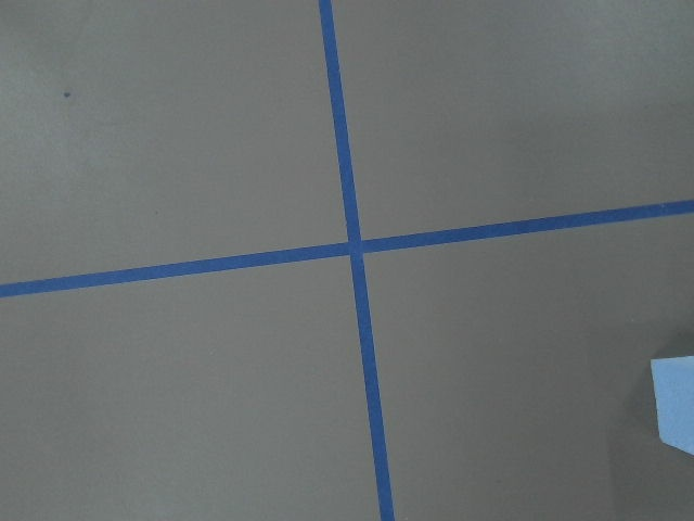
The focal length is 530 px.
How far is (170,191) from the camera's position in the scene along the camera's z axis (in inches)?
15.82

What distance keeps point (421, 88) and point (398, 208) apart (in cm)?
9.6

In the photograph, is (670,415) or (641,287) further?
(641,287)

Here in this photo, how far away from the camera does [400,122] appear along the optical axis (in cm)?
40.6

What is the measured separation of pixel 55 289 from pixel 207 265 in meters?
0.116

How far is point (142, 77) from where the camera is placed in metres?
0.409

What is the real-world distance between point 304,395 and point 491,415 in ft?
0.454

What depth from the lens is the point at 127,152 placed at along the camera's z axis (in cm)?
40.4

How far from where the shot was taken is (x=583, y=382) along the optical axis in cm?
39.1

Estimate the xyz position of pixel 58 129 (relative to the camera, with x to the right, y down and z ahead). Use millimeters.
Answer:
(-259, -101, 406)

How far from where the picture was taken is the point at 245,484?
38.5 cm

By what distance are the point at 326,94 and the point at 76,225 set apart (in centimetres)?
21.4

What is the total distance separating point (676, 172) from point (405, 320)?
0.236 m

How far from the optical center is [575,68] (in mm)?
410

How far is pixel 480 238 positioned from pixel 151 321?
0.254 m

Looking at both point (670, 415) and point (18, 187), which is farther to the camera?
point (18, 187)

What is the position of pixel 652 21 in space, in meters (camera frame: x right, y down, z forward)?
(0.202, -0.188, 0.413)

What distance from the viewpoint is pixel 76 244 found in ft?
1.307

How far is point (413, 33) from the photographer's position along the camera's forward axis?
0.412 meters

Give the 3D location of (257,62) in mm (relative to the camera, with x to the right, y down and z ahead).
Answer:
(-106, -153, 410)
